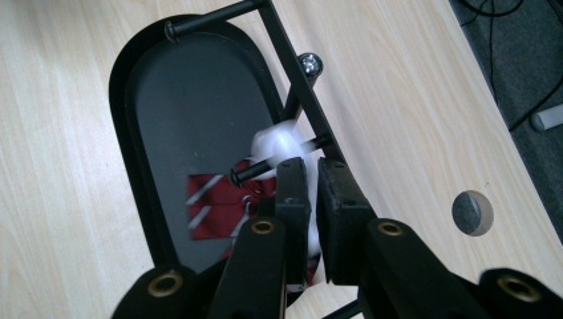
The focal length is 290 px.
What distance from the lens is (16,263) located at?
0.867 feet

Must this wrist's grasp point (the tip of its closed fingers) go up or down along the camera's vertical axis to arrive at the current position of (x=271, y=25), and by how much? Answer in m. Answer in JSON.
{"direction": "up", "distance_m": 0.062}

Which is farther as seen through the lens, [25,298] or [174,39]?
[25,298]

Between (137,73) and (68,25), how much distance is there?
92 mm

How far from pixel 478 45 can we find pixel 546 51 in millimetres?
300

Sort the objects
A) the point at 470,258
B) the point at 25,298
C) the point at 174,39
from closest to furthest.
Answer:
the point at 174,39
the point at 25,298
the point at 470,258

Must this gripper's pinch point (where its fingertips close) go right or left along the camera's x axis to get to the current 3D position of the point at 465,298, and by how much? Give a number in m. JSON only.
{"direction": "right", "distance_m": 0.022}

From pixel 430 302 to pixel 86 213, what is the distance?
0.314 metres

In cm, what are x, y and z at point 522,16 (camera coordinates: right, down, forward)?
(103.1, -60.9, 122.6)

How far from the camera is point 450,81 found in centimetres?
34.0

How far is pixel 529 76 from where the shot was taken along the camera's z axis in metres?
1.185

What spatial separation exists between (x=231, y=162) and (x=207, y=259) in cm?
9.7

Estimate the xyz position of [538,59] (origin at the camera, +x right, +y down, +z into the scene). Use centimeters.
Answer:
(107.7, -41.9, 120.1)

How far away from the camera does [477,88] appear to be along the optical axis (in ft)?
1.123

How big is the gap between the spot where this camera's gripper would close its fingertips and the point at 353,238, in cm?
4.3

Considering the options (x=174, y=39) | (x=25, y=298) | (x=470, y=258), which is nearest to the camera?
(x=174, y=39)

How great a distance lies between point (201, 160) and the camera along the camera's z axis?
293 millimetres

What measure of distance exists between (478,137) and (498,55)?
3.811ft

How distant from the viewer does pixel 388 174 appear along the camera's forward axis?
313mm

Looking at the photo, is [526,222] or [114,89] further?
[526,222]

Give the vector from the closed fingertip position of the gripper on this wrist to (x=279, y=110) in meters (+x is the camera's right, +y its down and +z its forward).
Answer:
(-0.010, -0.056, 0.183)

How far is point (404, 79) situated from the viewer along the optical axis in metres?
0.334

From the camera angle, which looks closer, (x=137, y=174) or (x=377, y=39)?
(x=137, y=174)

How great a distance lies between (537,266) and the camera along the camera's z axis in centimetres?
31.5

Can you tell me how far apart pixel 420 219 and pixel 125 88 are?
340 mm

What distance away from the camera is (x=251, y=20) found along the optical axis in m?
0.326

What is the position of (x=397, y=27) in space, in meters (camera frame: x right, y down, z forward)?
(0.140, -0.158, 0.345)
